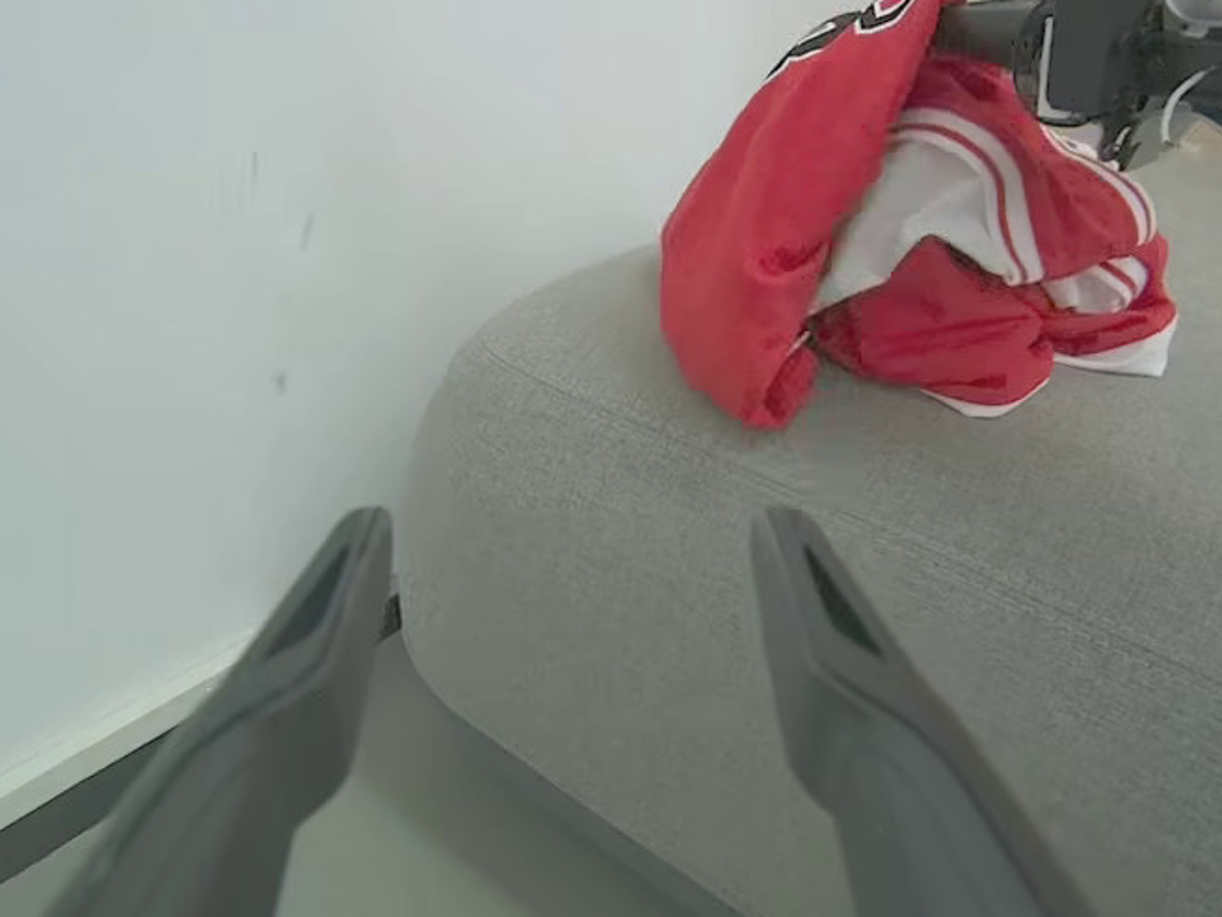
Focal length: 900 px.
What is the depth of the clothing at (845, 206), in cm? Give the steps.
True size ≈ 19.2 cm
Edge pixels: (671, 217), (1141, 189)
Size in pixels = √((1141 - 671)² + (217 - 189)²) = 471 px
Distance from the camera = focal length · true size / size in pixels = 900 · 19.2 / 471 = 36.7 cm
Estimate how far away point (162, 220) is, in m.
0.44
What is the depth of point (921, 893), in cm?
6.9
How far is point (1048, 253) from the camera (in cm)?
35.8
